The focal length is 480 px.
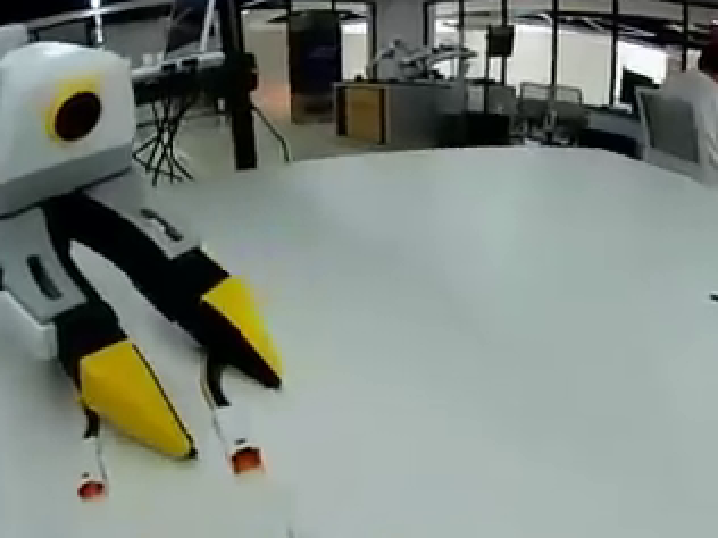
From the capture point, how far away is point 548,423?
6.97 inches

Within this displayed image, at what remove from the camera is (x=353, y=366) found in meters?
0.213

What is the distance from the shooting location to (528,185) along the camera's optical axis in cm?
56.8

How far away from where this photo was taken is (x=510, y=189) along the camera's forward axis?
538 mm

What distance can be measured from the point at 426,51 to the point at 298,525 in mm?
5397

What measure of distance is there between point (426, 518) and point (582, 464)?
0.221 feet

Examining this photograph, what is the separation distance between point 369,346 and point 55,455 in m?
0.151

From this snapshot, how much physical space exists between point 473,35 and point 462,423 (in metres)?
6.687

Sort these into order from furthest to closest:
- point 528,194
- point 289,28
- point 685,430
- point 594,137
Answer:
point 289,28 > point 594,137 > point 528,194 > point 685,430

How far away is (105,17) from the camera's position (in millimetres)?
4625

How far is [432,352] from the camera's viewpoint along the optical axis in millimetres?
223

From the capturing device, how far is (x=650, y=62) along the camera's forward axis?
429.8 cm

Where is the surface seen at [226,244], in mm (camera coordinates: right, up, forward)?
(-102, 21, 361)

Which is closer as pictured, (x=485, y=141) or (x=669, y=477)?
(x=669, y=477)

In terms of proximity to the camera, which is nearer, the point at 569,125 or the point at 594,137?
the point at 594,137

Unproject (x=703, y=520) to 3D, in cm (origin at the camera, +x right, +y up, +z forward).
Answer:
(13.1, -8.3, 12.3)

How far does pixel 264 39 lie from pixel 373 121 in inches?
70.57

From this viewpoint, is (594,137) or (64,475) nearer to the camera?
(64,475)

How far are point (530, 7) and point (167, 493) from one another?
6582 millimetres

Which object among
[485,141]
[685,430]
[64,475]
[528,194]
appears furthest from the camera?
[485,141]

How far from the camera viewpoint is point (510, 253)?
347 mm

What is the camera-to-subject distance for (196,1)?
55.7cm

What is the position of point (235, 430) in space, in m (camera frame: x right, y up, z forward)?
(-0.048, -0.062, 0.172)
